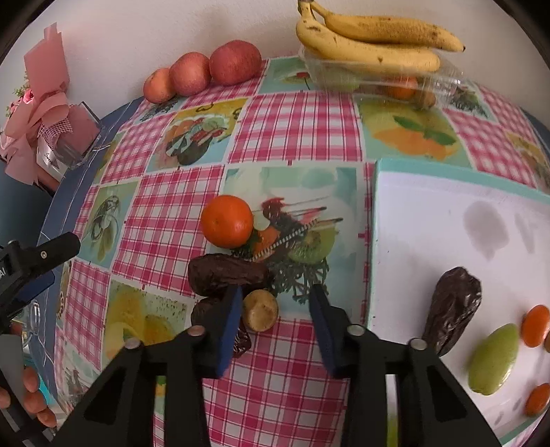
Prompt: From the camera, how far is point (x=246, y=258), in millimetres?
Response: 162

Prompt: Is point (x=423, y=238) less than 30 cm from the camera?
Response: Yes

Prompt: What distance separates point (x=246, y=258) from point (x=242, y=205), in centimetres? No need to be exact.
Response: 4

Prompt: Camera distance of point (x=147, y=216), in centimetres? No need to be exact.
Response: 21

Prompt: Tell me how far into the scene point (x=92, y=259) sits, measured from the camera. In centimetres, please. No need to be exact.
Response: 21

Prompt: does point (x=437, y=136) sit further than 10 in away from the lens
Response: No

